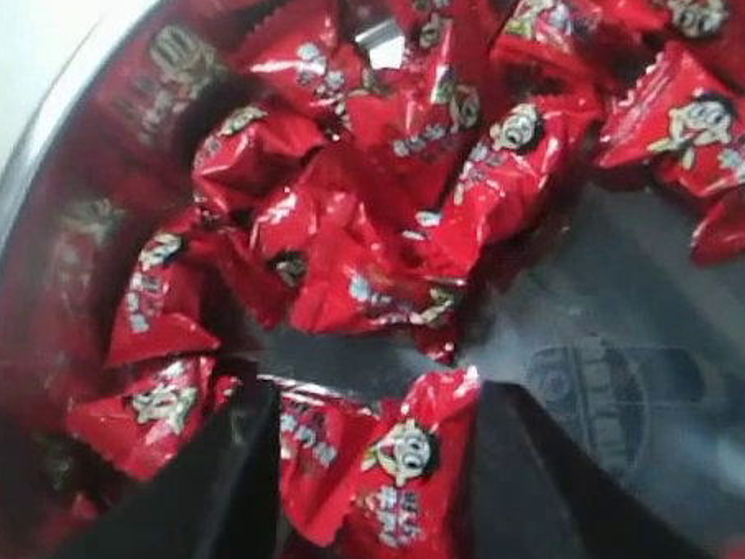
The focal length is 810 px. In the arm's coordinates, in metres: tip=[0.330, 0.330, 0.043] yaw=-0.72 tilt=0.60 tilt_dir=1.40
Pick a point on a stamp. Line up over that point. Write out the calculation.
Stamp: at (602, 408)
Going straight down, the gripper lands at: (442, 419)
Offset right in the image ≈ 0.029 m
Offset up in the image ≈ 0.002 m
Image right, in the arm's axes = (cos(yaw), sin(yaw)) = (cos(-0.72), sin(-0.72)) = (0.752, -0.659)
Image up, in the arm's axes = (-sin(yaw), cos(yaw)) = (0.659, 0.752)
Move = offset right × image right + offset up × image up = 0.029 × (0.752, -0.659) + 0.002 × (0.659, 0.752) = (0.023, -0.018) m
Goal = tip + move = (0.330, 0.330) + (0.023, -0.018) = (0.353, 0.312) m
Length of the move = √(0.023² + (-0.018)²) = 0.029 m
Lined up to begin with (within 0.02 m)? 0.029 ≥ 0.02, so no
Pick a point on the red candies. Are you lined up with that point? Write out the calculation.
Red candies: at (392, 474)
Going straight down, the gripper lands at: (442, 419)
Offset right in the image ≈ -0.008 m
Offset up in the image ≈ -0.010 m
Image right, in the arm's axes = (cos(yaw), sin(yaw)) = (cos(-0.72), sin(-0.72)) = (0.752, -0.659)
Image up, in the arm's axes = (-sin(yaw), cos(yaw)) = (0.659, 0.752)
Move = offset right × image right + offset up × image up = -0.008 × (0.752, -0.659) + (-0.010) × (0.659, 0.752) = (-0.013, -0.002) m
Goal = tip + move = (0.330, 0.330) + (-0.013, -0.002) = (0.317, 0.328) m
Length of the move = √((-0.013)² + (-0.002)²) = 0.013 m
Lined up (within 0.02 m)? 0.013 < 0.02, so yes
